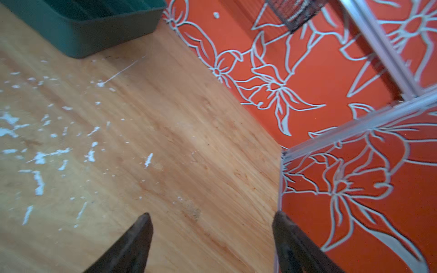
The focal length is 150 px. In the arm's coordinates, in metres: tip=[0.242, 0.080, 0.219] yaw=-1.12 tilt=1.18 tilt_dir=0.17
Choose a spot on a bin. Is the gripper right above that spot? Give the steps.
Bin: pixel (94, 39)
Spot straight below the gripper: (134, 238)
Gap right in the image ≈ -0.167 m
Gap up in the image ≈ 0.300 m
Image right, in the arm's axes = (cos(yaw), sin(yaw)) = (cos(-1.12), sin(-1.12)) = (0.436, -0.900)
Image up, in the arm's axes = (-sin(yaw), cos(yaw)) = (0.900, 0.436)
Move = gap right × image right + gap up × image up = -0.167 × (0.436, -0.900) + 0.300 × (0.900, 0.436) = (0.197, 0.281) m
Target = tip + move = (0.242, 0.080) + (0.197, 0.281) = (0.439, 0.361) m
Distance to move = √(0.197² + 0.281²) = 0.343 m
Lined up (within 0.02 m)? 0.343 ≥ 0.02, so no
